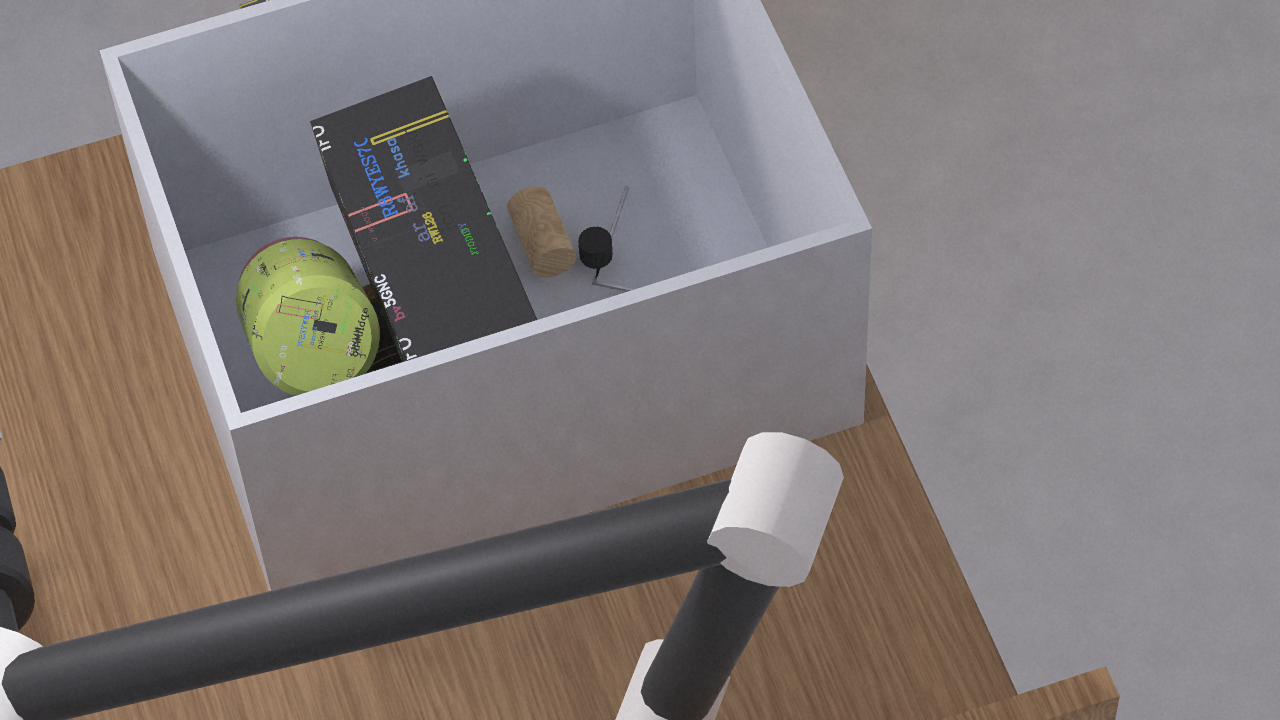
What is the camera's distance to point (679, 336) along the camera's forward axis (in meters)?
2.023

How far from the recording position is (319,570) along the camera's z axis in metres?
2.097

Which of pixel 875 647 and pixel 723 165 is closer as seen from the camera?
pixel 875 647

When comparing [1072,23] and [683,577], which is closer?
[683,577]

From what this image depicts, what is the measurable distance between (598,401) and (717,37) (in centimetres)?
29.7

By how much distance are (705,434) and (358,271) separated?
28.9 centimetres

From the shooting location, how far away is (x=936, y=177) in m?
3.136

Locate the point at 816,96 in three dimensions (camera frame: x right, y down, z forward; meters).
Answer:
(0.169, -0.252, 3.193)

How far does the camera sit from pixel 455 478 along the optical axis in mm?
2065

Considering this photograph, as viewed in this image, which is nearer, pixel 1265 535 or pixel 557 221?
pixel 557 221

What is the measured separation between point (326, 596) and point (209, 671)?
80mm

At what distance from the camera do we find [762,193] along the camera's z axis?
222.4 cm

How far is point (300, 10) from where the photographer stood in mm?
2116

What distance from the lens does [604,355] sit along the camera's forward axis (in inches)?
79.18

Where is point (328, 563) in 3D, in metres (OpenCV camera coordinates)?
(-0.195, 0.127, 2.094)

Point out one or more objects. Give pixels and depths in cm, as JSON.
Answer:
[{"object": "jar", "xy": [306, 315], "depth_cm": 201.6}, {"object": "box", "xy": [420, 221], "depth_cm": 205.0}]

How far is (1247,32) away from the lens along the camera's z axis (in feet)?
10.557

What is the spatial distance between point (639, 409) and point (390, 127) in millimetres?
234
